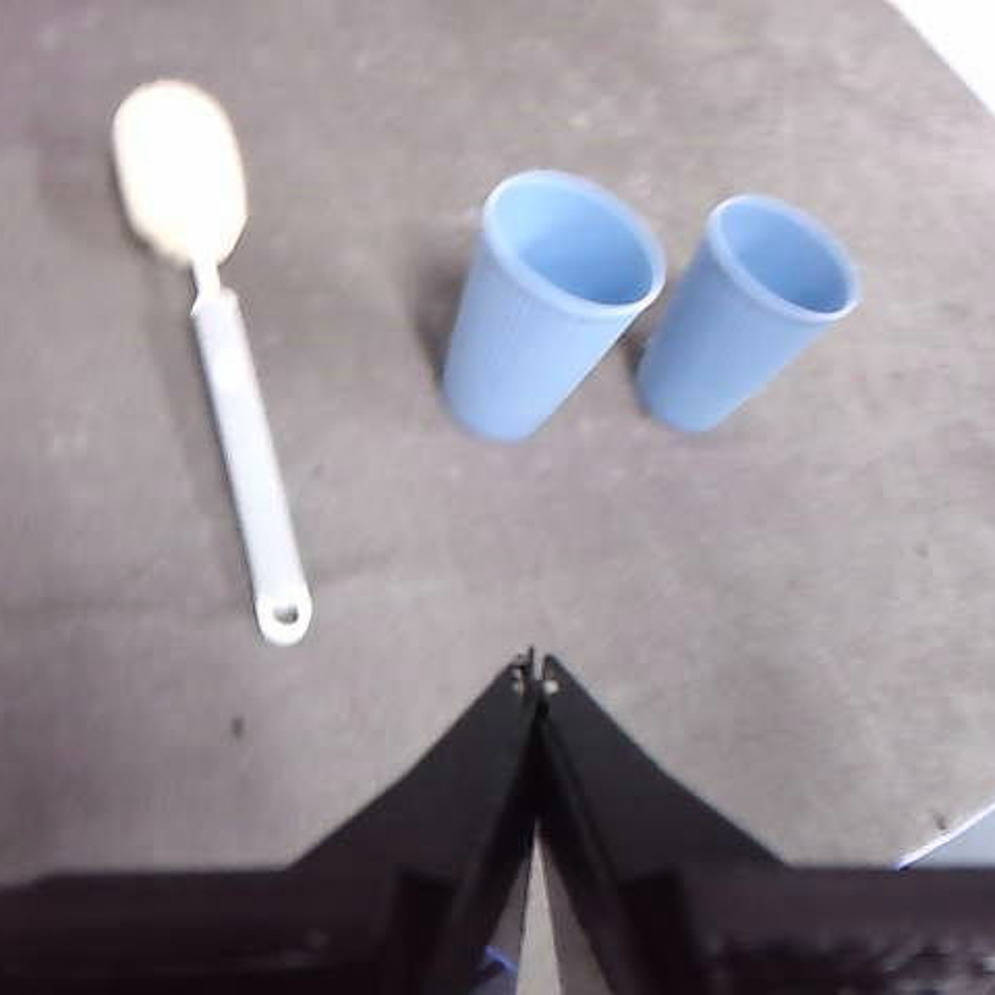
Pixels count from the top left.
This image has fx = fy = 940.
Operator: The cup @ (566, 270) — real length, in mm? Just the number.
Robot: 122
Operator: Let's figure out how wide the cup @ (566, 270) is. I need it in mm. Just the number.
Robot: 69
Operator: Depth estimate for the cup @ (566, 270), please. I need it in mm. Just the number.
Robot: 461
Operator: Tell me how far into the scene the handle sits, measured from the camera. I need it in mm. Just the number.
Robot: 373
